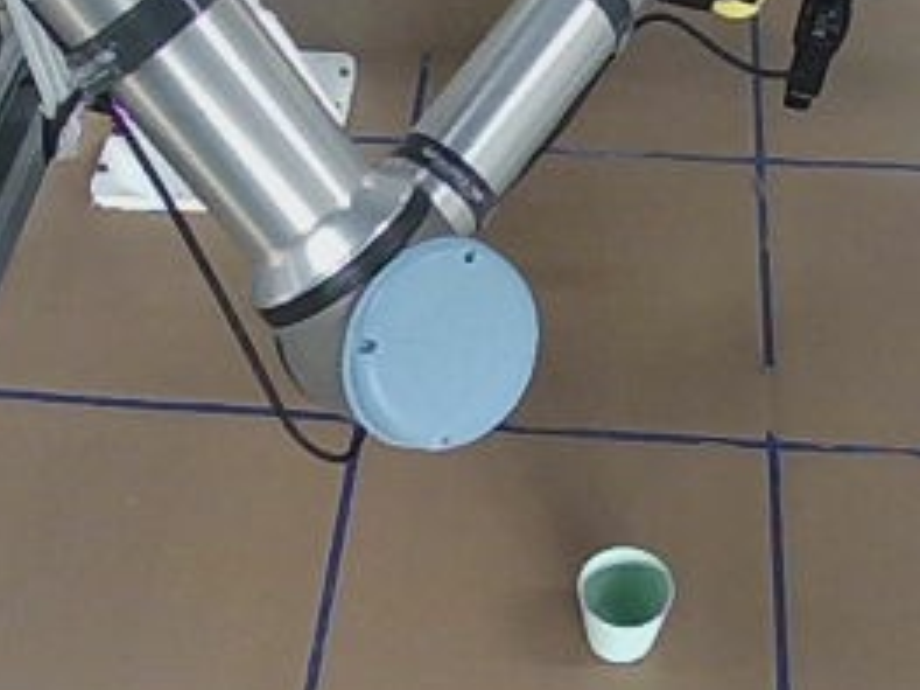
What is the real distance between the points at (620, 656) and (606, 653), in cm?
1.6
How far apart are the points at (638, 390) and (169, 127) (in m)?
0.70
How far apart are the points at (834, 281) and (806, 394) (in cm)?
15.7
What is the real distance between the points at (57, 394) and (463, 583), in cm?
45.7
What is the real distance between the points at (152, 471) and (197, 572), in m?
0.13
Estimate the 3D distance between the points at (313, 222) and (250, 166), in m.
0.04
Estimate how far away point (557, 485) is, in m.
1.21
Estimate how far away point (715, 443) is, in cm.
123.8
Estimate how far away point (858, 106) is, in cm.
152.2
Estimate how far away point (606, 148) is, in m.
1.48
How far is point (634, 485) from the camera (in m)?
1.21
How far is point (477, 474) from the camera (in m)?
1.22
